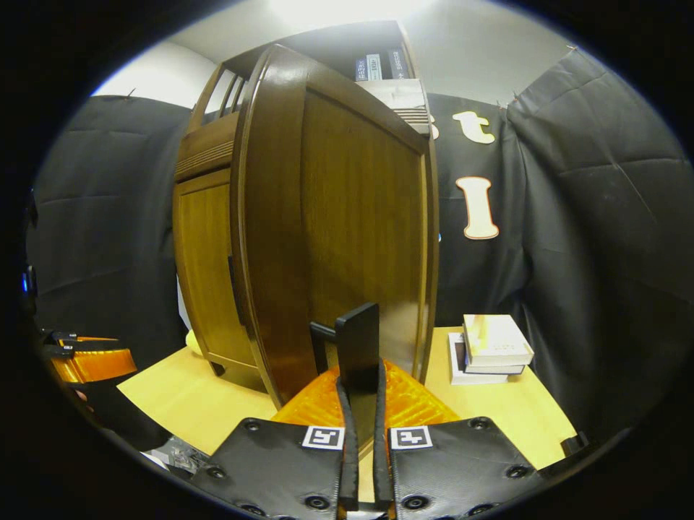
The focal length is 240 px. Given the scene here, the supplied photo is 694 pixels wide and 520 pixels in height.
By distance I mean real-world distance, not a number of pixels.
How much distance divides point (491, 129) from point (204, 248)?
1301 millimetres

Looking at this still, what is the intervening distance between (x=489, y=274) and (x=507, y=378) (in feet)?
1.81

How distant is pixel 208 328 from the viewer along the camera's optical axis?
0.46 meters

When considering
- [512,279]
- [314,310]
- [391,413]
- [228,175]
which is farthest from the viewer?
[512,279]

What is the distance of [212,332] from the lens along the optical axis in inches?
18.01

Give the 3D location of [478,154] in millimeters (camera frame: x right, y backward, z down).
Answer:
(585, -825, -550)

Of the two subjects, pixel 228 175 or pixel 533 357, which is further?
pixel 533 357

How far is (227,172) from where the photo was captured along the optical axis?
0.37 meters

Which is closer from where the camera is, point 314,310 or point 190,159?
point 314,310

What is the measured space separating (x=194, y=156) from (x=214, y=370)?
2.056ft

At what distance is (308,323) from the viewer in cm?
13.8

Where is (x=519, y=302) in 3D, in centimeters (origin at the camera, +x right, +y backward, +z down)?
(76.9, -81.2, 21.6)

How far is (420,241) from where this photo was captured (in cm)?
28.3

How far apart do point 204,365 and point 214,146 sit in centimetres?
69.3

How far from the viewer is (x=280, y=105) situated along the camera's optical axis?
0.332 feet

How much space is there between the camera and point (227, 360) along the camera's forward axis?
0.47 meters

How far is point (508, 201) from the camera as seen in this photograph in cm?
79.2

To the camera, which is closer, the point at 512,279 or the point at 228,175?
the point at 228,175

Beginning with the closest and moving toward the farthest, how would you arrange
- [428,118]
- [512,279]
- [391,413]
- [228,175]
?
[391,413] → [428,118] → [228,175] → [512,279]

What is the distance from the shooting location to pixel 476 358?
43.1 cm

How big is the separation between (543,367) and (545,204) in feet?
2.46

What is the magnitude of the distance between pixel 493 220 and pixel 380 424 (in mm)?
992

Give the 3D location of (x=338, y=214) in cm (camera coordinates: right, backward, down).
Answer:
(-0.6, -15.8, -3.6)
